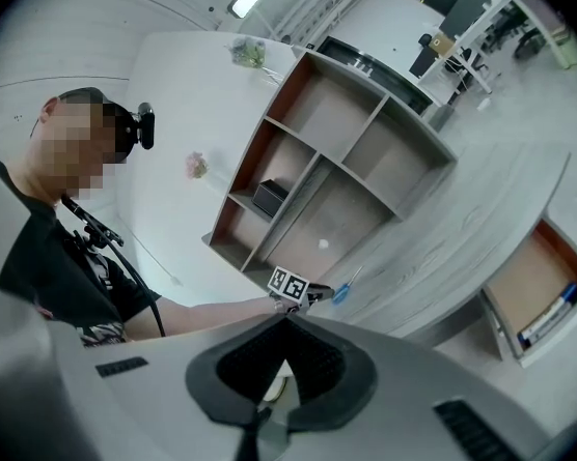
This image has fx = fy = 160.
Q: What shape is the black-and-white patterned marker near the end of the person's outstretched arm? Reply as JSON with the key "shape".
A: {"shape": "square"}
Q: Distance of the spot at pixel (365, 310) from the lens? Answer in a sentence.
A: Relative to the camera, the spot at pixel (365, 310) sits at a depth of 321 mm.
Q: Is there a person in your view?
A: Yes, on the left.
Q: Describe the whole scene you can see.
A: You are looking at a tilted, wide-angle view of a bright indoor room with a grey wood-grain surface and a shelf unit divided into compartments, one of which holds a small dark box. On the left, someone in a dark top and cap, with a device mounted on their head, reaches out with a hand-held tool towards a small blue object. Office-like furniture is visible in the upper right background, and your own dark gripper is at the bottom.
Q: Tell me how much more distant the spot at pixel (150, 275) is than the spot @ (342, 291). Answer in a sentence.
A: The additional distance from the camera to the spot at pixel (150, 275), beyond the spot @ (342, 291), is 1182 mm.
